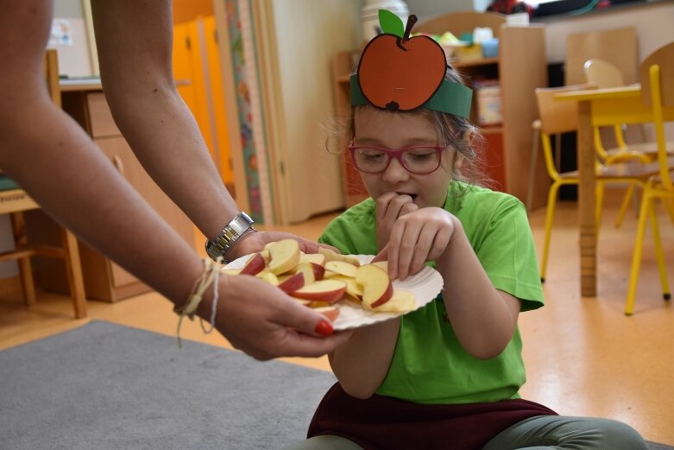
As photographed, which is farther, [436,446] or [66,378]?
[66,378]

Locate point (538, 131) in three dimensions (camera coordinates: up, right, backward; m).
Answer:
(0.52, 1.12, -3.98)

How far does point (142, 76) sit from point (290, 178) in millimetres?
3203

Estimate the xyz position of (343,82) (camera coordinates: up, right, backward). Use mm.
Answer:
(874, 37, -4414)

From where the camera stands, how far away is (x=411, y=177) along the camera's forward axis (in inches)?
40.2

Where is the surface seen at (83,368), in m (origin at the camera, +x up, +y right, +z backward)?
(-0.42, -0.75, -2.13)

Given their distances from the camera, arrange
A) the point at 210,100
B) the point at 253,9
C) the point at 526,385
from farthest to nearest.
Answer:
the point at 210,100 > the point at 253,9 > the point at 526,385

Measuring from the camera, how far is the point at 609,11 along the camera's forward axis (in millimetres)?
3951

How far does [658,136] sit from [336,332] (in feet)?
5.49

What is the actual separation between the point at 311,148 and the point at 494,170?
1.13 metres

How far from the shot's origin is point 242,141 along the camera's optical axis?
4.41 meters

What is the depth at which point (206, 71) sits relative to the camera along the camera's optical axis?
569cm

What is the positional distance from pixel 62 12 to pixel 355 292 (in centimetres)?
312

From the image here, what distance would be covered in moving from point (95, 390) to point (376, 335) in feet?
3.97

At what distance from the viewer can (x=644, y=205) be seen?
7.37 ft

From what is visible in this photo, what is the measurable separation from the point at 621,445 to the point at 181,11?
5.34 meters

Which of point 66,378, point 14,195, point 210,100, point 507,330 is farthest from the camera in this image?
point 210,100

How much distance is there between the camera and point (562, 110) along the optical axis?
9.76ft

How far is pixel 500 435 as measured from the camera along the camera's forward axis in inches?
39.9

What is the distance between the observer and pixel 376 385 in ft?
3.36

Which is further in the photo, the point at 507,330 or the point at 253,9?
the point at 253,9

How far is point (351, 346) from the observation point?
101 centimetres

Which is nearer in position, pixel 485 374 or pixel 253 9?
pixel 485 374
